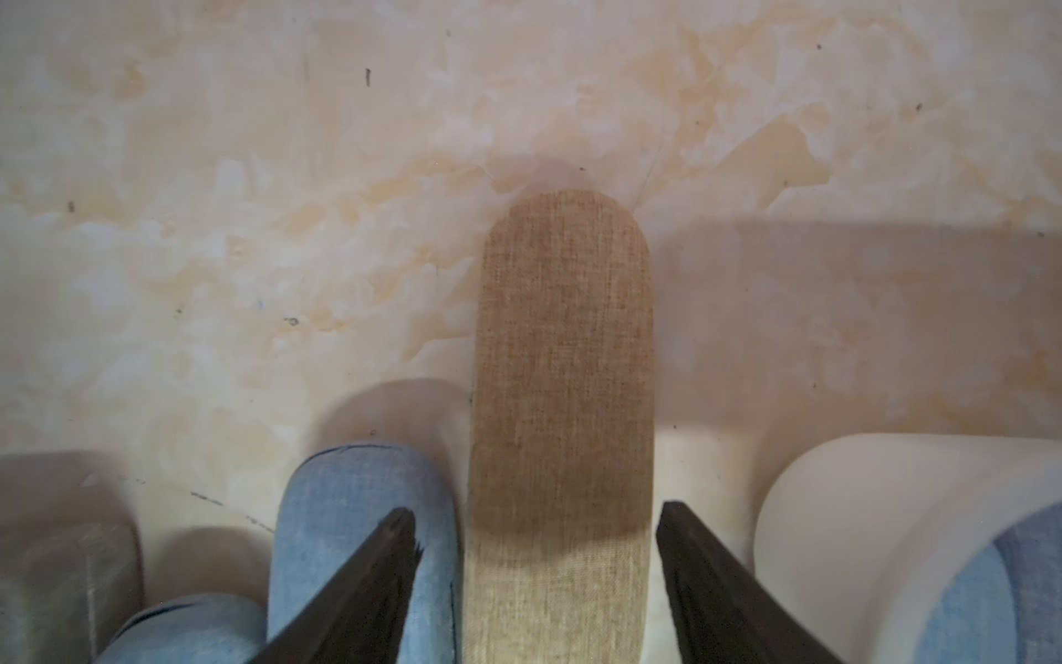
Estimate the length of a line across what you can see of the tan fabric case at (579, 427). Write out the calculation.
Actual span ≈ 5.9 cm
Opposite edges: (470, 425), (653, 430)
Apparent span = √((653 − 470)² + (430 − 425)²) = 183 px
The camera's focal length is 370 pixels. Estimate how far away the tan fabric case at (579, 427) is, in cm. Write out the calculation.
Distance = focal length × actual span ÷ apparent span = 370 × 5.9 ÷ 183 = 11.9 cm
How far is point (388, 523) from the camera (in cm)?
8.8
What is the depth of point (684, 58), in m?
0.149
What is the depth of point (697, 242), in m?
0.146
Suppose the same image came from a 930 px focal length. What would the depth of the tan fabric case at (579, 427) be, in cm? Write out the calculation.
Distance = focal length × actual span ÷ apparent span = 930 × 5.9 ÷ 183 = 30.0 cm
